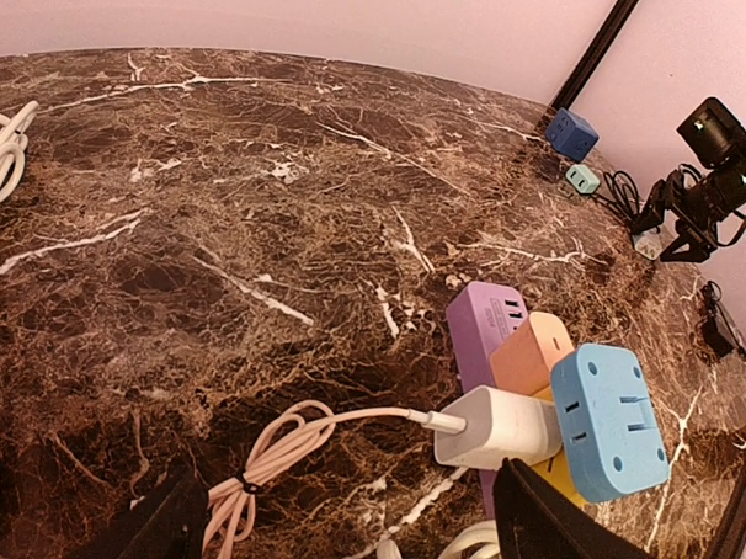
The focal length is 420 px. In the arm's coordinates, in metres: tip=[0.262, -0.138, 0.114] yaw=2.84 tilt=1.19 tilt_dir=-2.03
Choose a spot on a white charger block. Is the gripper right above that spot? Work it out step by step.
White charger block: pixel (509, 424)
Spot straight below the gripper: (269, 531)
Gap right in the picture: about 0.076 m
Gap up in the picture: about 0.033 m
Picture right, in the arm's axes = (cos(yaw), sin(yaw)) = (cos(2.84), sin(2.84)) = (-0.955, 0.297)
Picture up, in the arm's axes = (-sin(yaw), cos(yaw)) = (-0.297, -0.955)
Move = gap right * picture right + gap up * picture up = 0.076 * (-0.955, 0.297) + 0.033 * (-0.297, -0.955) = (-0.082, -0.009) m
Goal = tip + move = (0.262, -0.138) + (-0.082, -0.009) = (0.180, -0.147) m
Distance to move = sqrt((-0.082)^2 + (-0.009)^2) = 0.082 m
Lined up (within 0.02 m)? 0.082 >= 0.02, so no
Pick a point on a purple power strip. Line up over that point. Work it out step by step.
Purple power strip: pixel (488, 312)
Spot straight below the gripper: (269, 531)
Gap right in the picture: about 0.125 m
Gap up in the picture: about 0.133 m
Picture right, in the arm's axes = (cos(yaw), sin(yaw)) = (cos(2.84), sin(2.84)) = (-0.955, 0.297)
Picture up, in the arm's axes = (-sin(yaw), cos(yaw)) = (-0.297, -0.955)
Move = gap right * picture right + gap up * picture up = 0.125 * (-0.955, 0.297) + 0.133 * (-0.297, -0.955) = (-0.159, -0.090) m
Goal = tip + move = (0.262, -0.138) + (-0.159, -0.090) = (0.103, -0.228) m
Distance to move = sqrt((-0.159)^2 + (-0.090)^2) = 0.183 m
Lined up to begin with (within 0.02 m)? 0.183 >= 0.02, so no
